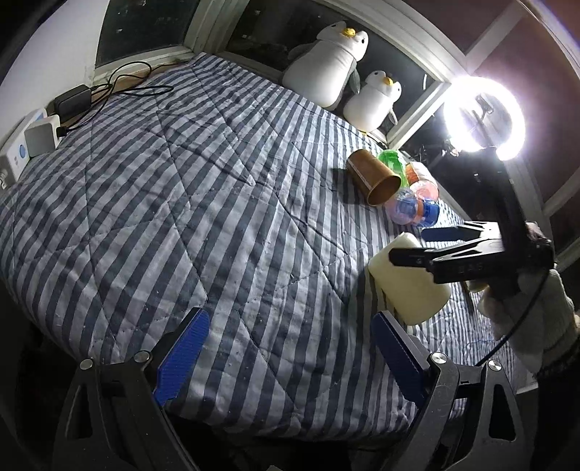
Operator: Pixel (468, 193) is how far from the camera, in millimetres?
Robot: I'd say 730 mm.
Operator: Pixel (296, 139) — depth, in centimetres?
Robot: I'd say 35.8 cm.
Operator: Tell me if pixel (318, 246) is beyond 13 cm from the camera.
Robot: Yes.
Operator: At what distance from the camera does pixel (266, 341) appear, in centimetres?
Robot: The camera is 17.2 cm from pixel (266, 341).
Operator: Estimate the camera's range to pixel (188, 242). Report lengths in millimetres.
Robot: Looks like 182 mm.
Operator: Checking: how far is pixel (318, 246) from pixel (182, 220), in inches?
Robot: Roughly 5.7 in.
